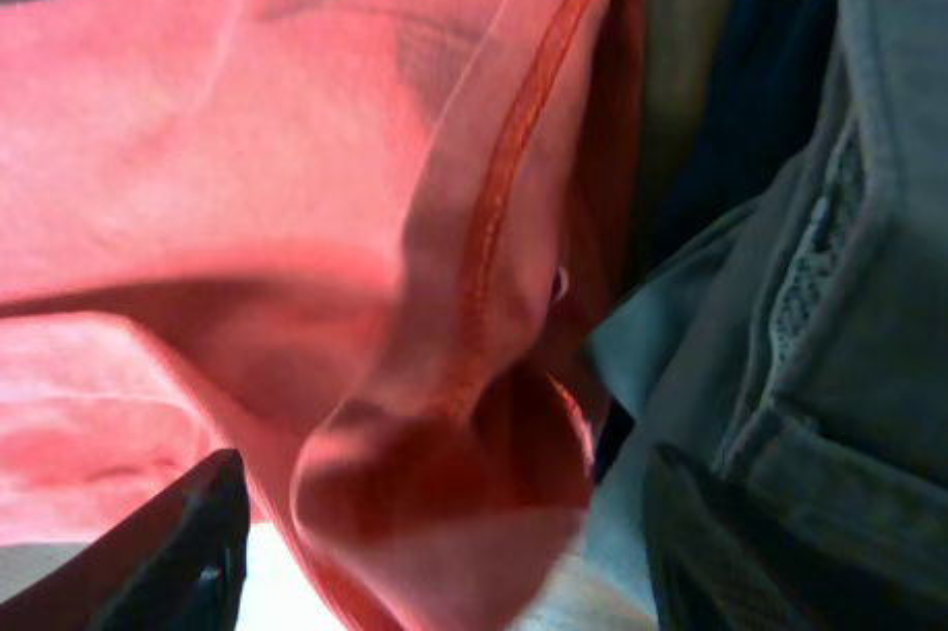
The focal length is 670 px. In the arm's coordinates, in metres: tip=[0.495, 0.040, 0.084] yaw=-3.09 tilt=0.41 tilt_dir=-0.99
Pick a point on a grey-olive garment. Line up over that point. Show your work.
Grey-olive garment: pixel (876, 392)
Where the gripper would land: (498, 384)
Offset right in the picture ≈ 0.047 m
Offset up in the picture ≈ 0.025 m
Picture right, in the arm's axes = (cos(yaw), sin(yaw)) = (cos(-3.09), sin(-3.09)) = (-0.999, -0.052)
Picture up, in the arm's axes = (-sin(yaw), cos(yaw)) = (0.052, -0.999)
Move = offset right × picture right + offset up × picture up = 0.047 × (-0.999, -0.052) + 0.025 × (0.052, -0.999) = (-0.046, -0.027) m
Target = tip + move = (0.495, 0.040) + (-0.046, -0.027) = (0.449, 0.013) m
Distance to move = √((-0.046)² + (-0.027)²) = 0.053 m
Lined up before moving (within 0.02 m)? 0.053 ≥ 0.02, so no
